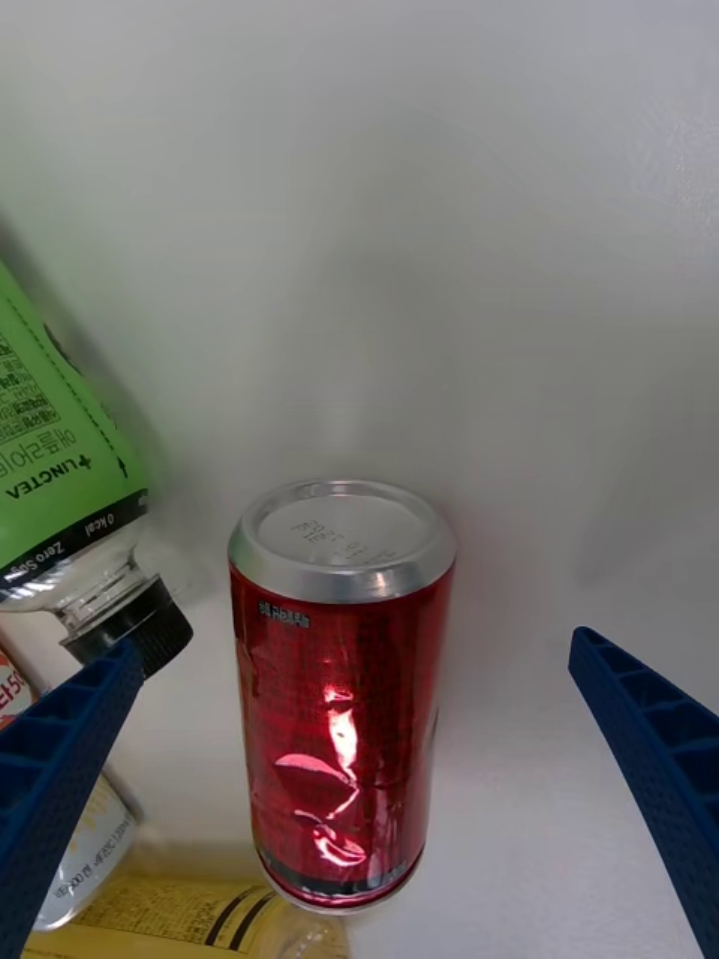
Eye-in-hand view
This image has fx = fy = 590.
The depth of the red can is 4.8 inches.
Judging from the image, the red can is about 4.3 inches long.
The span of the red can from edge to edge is 1.8 inches.
